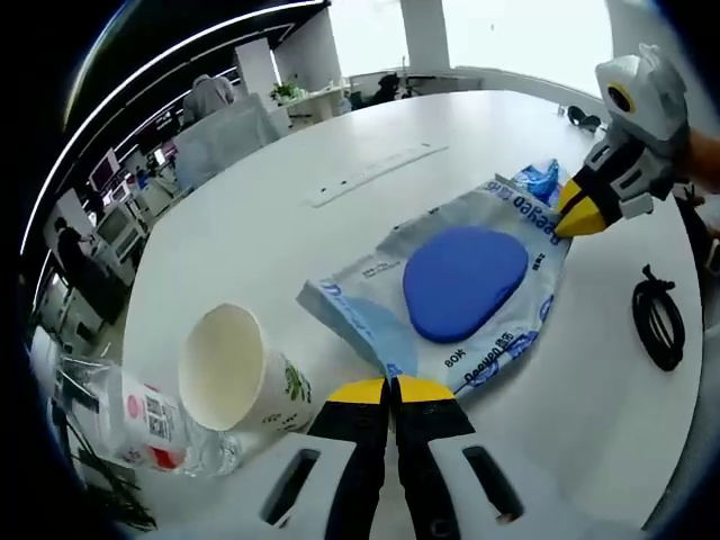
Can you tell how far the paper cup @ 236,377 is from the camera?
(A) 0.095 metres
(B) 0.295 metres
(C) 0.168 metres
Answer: (A) 0.095 metres
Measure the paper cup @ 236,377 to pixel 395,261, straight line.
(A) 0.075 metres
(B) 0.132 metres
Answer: (B) 0.132 metres
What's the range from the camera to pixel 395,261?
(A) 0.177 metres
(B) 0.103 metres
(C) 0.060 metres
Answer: (A) 0.177 metres
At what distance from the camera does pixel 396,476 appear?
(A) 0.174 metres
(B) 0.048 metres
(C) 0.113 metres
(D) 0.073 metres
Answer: (C) 0.113 metres
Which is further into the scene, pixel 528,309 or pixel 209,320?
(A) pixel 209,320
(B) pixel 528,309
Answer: (B) pixel 528,309
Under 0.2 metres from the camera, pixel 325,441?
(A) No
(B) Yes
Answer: (B) Yes
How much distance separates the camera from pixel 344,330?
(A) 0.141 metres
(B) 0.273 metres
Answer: (A) 0.141 metres
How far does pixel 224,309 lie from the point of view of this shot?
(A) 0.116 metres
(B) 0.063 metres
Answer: (A) 0.116 metres
